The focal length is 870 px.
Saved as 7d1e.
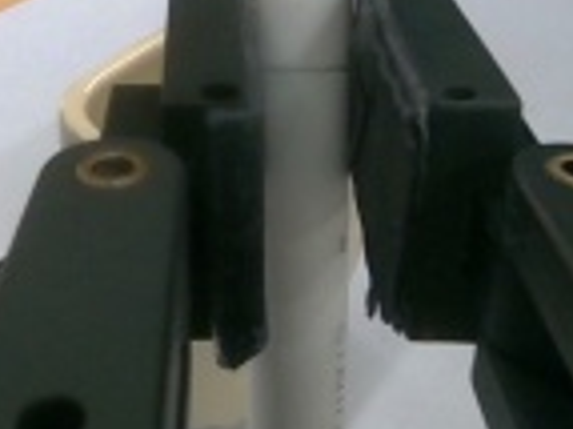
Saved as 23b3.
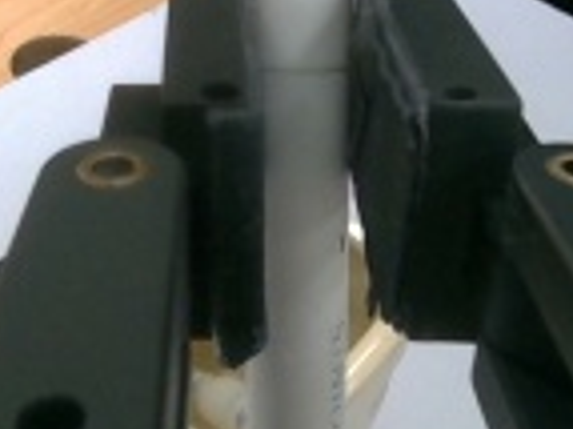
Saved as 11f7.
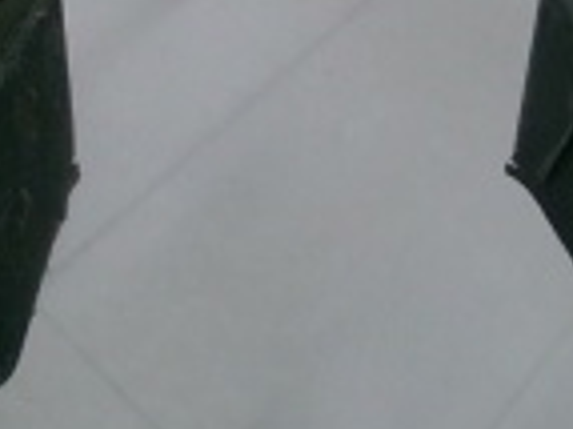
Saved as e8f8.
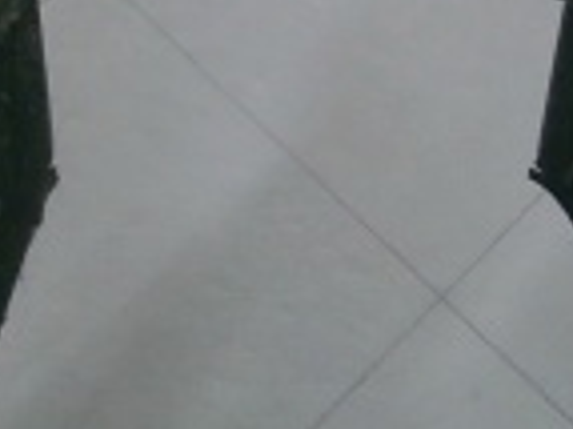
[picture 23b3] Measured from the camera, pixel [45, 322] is 6.1cm away.
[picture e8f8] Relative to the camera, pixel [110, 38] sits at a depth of 16.3cm.
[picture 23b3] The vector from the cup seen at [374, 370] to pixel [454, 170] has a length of 12.6cm.
